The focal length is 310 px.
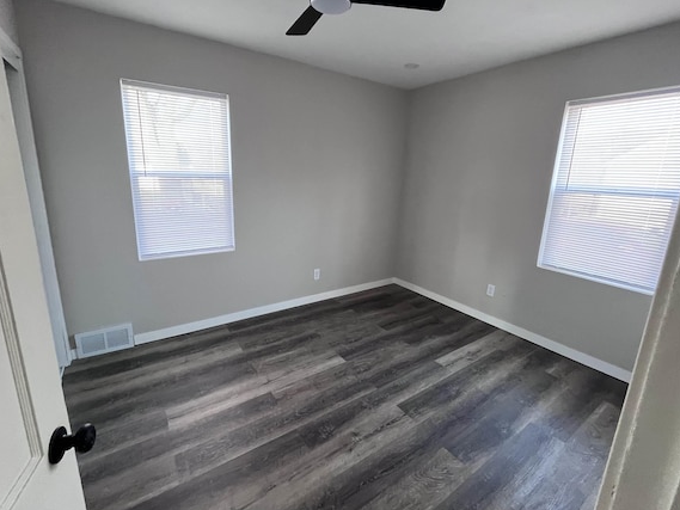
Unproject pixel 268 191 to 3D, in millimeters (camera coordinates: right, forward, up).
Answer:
(-737, 3133, 654)

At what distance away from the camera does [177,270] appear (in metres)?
2.82

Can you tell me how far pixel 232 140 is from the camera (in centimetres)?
283

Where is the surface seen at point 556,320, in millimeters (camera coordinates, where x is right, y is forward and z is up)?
(1978, 2802, -598)

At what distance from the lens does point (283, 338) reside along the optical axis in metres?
2.93

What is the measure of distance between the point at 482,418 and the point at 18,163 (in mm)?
2474

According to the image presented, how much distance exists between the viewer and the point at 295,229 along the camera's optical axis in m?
3.43

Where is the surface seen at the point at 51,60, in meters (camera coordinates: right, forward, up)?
(-1.98, 2.08, 1.34)

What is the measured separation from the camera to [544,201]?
2.76 meters

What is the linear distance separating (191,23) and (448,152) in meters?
2.76

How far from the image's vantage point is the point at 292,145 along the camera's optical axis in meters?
3.17

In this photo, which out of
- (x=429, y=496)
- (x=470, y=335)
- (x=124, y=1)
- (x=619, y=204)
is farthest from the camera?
(x=470, y=335)

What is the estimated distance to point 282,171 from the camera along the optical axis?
10.4ft

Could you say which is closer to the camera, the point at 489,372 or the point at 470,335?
the point at 489,372

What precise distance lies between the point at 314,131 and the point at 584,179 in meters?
2.55

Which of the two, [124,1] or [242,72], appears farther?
[242,72]

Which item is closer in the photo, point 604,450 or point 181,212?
point 604,450

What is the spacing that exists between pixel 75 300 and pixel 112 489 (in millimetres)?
1547

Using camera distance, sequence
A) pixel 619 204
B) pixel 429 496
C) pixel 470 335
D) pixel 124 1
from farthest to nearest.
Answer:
pixel 470 335, pixel 619 204, pixel 124 1, pixel 429 496

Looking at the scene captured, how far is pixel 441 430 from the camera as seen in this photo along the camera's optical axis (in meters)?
1.94

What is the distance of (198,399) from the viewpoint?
215cm

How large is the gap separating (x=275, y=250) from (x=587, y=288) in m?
2.92

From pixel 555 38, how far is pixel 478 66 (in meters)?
0.73
